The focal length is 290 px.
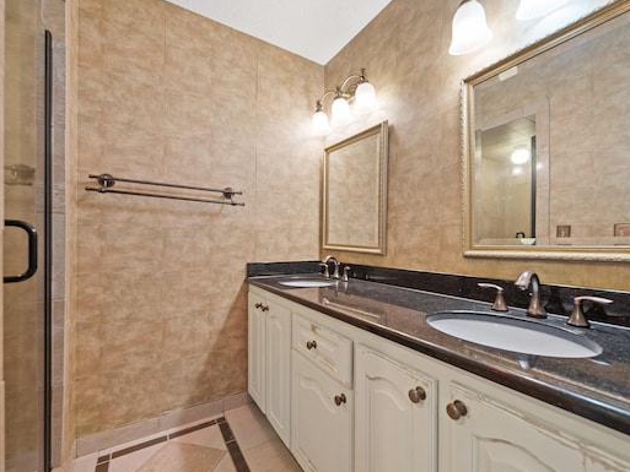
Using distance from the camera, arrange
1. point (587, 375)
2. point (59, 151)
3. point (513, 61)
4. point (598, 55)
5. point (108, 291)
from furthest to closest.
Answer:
point (108, 291), point (59, 151), point (513, 61), point (598, 55), point (587, 375)

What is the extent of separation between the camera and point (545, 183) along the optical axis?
97 cm

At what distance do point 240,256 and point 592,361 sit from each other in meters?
1.70

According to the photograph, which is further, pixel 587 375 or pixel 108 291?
pixel 108 291

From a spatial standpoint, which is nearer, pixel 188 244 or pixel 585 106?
pixel 585 106

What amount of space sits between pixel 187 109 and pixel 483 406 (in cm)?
194

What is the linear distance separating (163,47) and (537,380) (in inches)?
86.0

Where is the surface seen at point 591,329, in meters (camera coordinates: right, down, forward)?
(0.80, 0.27, 0.78)

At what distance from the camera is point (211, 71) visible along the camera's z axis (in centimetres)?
181

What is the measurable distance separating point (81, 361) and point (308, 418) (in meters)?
1.20

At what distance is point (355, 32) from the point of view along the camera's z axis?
6.16 feet

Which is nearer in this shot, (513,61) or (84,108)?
(513,61)

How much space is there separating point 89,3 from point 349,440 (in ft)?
7.59

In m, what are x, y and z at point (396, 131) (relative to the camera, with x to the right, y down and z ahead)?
(0.46, -0.58, 1.58)

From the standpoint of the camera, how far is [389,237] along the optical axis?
1.61 meters

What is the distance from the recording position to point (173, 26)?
5.62ft

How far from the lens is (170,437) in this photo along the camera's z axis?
1.61 m

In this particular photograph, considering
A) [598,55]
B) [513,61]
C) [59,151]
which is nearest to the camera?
[598,55]

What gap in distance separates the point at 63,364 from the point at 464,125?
6.51 ft

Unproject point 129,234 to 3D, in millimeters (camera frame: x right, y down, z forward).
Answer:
(-989, -5, 1595)

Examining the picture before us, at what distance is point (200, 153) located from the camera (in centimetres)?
177

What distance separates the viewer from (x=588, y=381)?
18.8 inches

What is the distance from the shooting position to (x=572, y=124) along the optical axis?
906 millimetres
